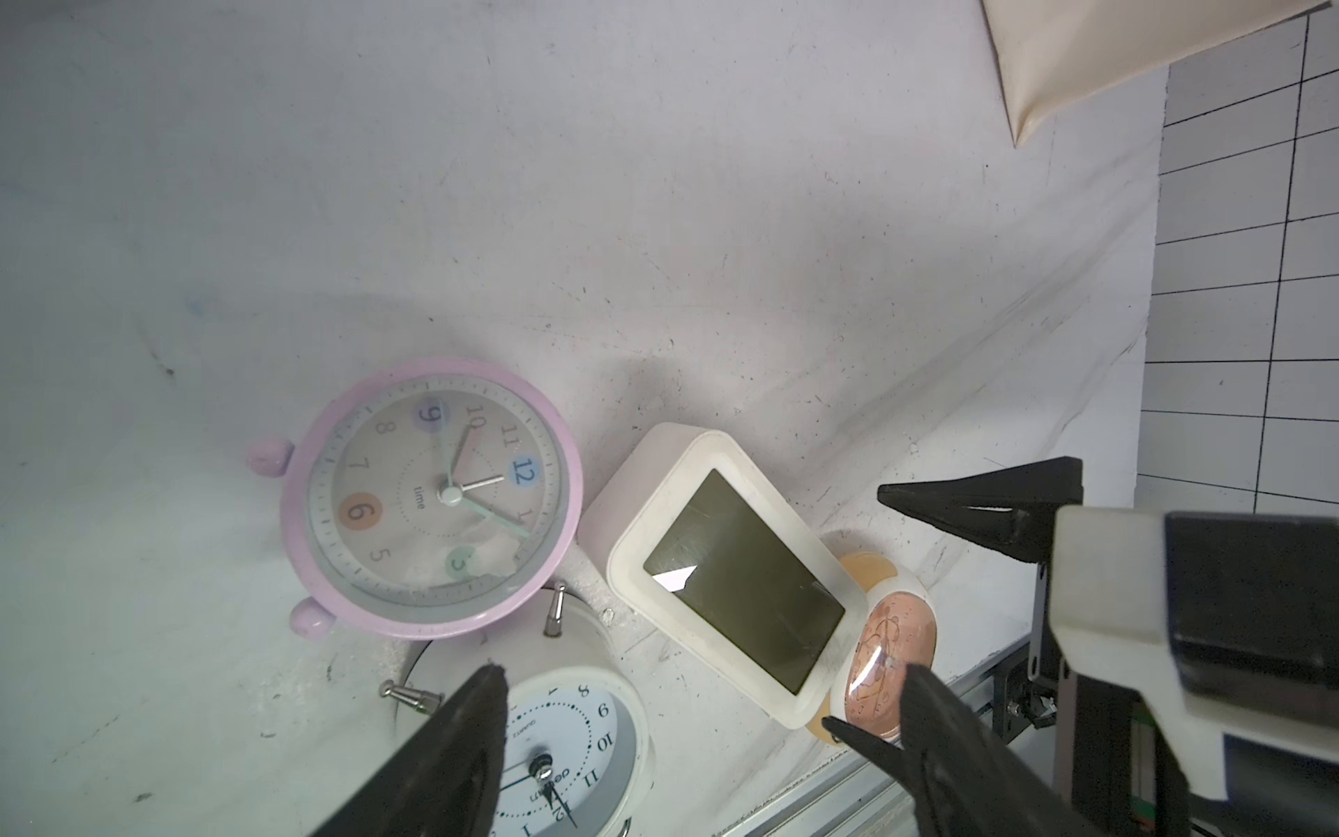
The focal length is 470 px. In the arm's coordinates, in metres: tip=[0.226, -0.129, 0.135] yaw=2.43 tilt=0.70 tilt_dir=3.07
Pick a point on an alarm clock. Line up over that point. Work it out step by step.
Alarm clock: pixel (429, 503)
Where the gripper would land: (554, 554)
Offset right in the image: about -0.037 m
Offset up in the image: about 0.020 m
Image right, in the arm's axes = (cos(yaw), sin(yaw)) = (cos(2.43), sin(2.43)) = (-0.757, 0.653)
Image up, in the arm's axes = (-sin(yaw), cos(yaw)) = (-0.653, -0.757)
Move = offset right * image right + offset up * image up = -0.037 * (-0.757, 0.653) + 0.020 * (-0.653, -0.757) = (0.015, -0.039) m
Target = tip + move = (0.226, -0.129) + (0.015, -0.039) = (0.241, -0.168) m
Length of the move = sqrt(0.015^2 + (-0.039)^2) = 0.042 m
Lined up before the move (within 0.02 m)? 0.042 >= 0.02, so no
